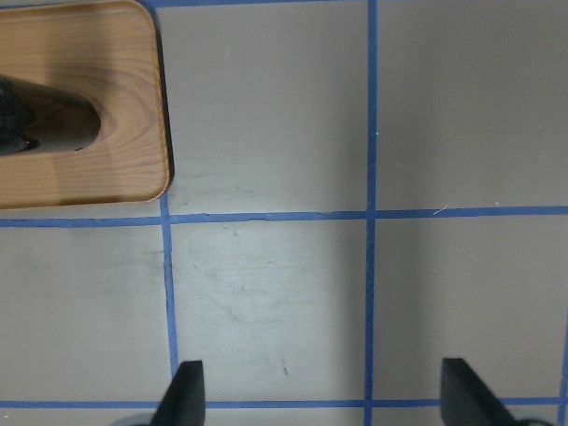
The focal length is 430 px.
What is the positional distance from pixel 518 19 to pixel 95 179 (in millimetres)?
502

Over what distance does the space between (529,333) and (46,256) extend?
59.1 centimetres

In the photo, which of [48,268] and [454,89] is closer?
[454,89]

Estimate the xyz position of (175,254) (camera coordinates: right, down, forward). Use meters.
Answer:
(-0.130, 0.050, 0.518)

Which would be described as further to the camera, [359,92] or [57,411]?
[57,411]

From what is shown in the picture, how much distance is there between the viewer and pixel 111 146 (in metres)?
0.50

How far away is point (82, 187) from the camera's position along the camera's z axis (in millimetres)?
505

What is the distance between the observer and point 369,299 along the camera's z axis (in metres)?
0.52

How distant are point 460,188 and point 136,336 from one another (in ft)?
1.40

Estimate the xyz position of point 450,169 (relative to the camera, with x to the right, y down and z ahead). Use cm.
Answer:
(19.0, -4.9, 49.0)

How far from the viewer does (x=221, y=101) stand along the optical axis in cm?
48.8

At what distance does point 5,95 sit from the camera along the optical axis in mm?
343

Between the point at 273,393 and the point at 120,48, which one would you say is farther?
the point at 273,393

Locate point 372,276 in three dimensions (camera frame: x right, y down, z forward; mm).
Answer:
(105, 76, 513)

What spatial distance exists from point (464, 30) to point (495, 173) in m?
0.16

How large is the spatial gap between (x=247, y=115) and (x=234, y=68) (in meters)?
0.05

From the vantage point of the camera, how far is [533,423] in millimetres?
105

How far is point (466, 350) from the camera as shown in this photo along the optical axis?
523mm

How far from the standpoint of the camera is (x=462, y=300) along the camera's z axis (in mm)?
513

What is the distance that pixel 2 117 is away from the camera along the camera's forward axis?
33.8 cm

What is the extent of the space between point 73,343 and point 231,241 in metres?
0.24
